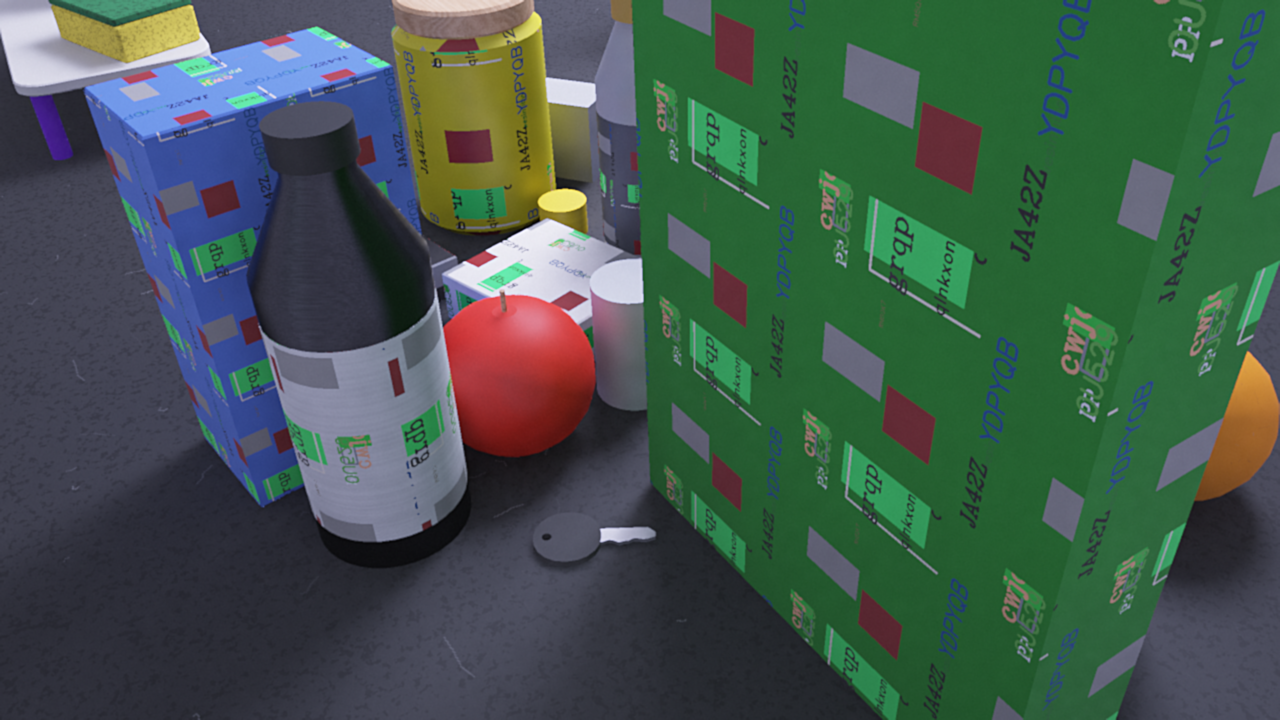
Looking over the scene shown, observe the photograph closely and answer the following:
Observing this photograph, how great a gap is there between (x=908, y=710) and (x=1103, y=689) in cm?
5.9

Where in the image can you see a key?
(579,538)

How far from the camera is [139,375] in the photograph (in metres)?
0.542

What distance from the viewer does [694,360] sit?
0.391 meters

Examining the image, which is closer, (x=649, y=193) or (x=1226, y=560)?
(x=649, y=193)

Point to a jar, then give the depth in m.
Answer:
(475, 111), 0.596 m

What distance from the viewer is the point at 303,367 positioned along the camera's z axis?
374 mm

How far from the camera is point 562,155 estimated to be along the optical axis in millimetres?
697

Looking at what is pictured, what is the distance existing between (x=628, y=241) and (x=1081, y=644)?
351mm

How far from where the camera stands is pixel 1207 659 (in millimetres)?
380

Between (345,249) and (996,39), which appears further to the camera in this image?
(345,249)

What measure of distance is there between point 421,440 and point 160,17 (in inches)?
19.46

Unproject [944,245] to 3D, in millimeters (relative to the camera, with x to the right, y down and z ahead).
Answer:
(73, -28, 261)

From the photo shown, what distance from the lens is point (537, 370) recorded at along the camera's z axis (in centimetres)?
44.2

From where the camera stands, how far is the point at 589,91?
69.1cm

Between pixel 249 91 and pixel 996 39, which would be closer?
pixel 996 39

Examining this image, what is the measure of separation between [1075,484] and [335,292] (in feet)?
0.767

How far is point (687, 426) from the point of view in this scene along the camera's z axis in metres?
0.414

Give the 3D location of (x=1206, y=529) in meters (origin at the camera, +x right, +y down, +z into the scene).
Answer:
(0.226, 0.068, 0.431)
